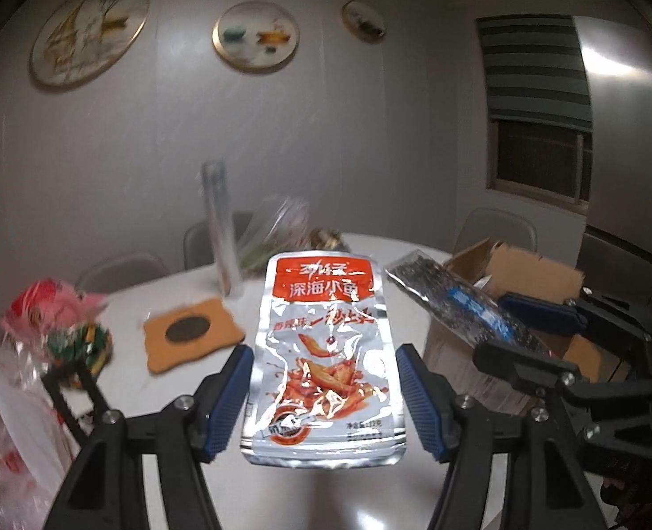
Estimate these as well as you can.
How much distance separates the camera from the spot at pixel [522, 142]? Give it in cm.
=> Approximately 147.3 cm.
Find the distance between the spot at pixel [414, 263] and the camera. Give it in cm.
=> Around 15.3 cm.
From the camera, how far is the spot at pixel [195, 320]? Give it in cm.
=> 48.7 cm, roughly.
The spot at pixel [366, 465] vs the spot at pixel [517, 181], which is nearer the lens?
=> Should be the spot at pixel [366, 465].
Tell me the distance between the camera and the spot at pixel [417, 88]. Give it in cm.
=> Roughly 145.9 cm from the viewpoint.
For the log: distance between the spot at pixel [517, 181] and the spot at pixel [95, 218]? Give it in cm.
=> I get 256.1 cm.
